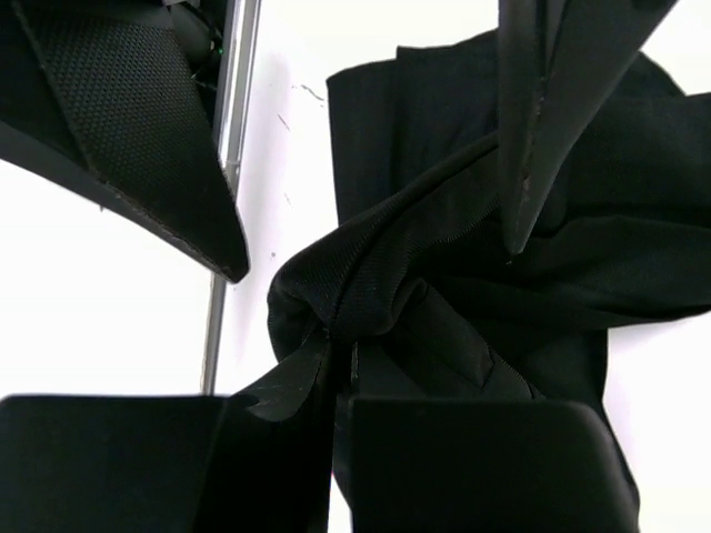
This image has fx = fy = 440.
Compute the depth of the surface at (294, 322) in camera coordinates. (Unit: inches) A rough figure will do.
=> Roughly 6 inches
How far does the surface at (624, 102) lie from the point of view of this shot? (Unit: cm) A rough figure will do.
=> Roughly 29 centimetres
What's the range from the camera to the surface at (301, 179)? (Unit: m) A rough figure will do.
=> Roughly 0.37 metres
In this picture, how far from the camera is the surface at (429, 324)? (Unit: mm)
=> Roughly 147 millimetres
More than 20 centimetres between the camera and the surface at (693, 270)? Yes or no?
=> Yes
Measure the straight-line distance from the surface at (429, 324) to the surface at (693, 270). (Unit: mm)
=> Roughly 225 millimetres
